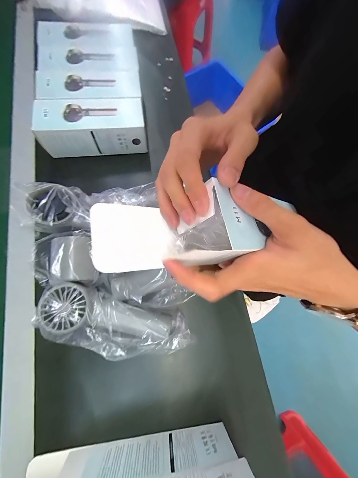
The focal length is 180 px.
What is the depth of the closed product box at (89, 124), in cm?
30.5
